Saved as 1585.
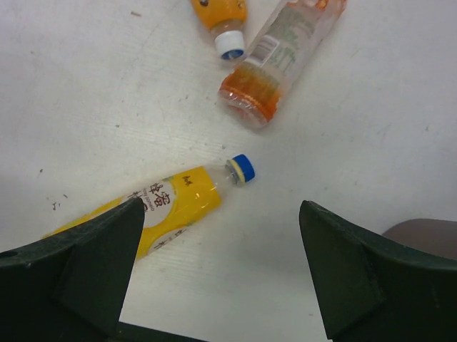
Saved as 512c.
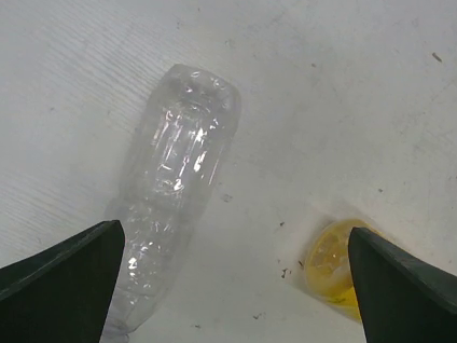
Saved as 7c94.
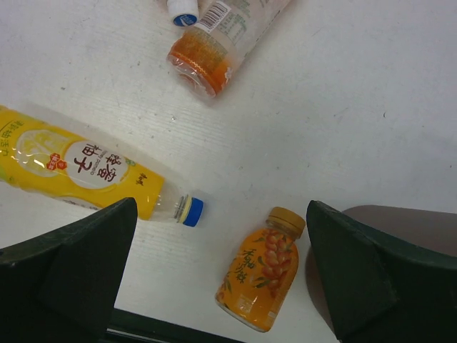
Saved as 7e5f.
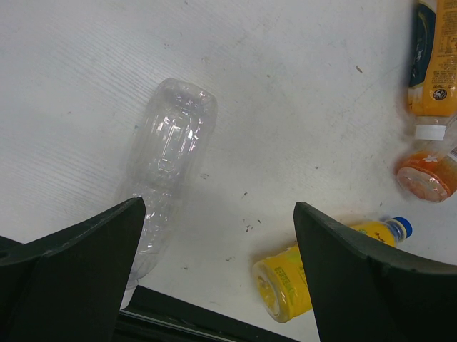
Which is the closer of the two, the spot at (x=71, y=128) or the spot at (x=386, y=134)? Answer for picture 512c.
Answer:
The spot at (x=71, y=128).
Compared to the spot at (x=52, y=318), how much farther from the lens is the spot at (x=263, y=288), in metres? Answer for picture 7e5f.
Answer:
Around 0.240 m deeper.
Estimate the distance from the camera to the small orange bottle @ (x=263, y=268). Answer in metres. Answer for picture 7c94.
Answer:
I'd estimate 0.267 m.
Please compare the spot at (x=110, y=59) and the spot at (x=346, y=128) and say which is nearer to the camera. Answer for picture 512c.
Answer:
The spot at (x=110, y=59) is closer to the camera.
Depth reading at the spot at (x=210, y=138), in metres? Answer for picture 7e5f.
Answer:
Looks like 0.299 m.
